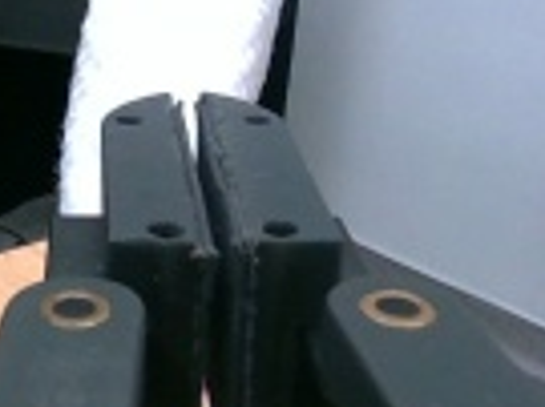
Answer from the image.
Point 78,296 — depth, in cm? around 7.1 centimeters
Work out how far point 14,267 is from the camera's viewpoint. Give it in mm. around 687 millimeters
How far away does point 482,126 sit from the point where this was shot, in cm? around 173.6 centimeters
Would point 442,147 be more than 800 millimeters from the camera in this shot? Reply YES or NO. YES
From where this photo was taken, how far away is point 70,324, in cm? around 6.7 centimeters
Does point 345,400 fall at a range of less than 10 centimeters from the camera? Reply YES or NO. YES
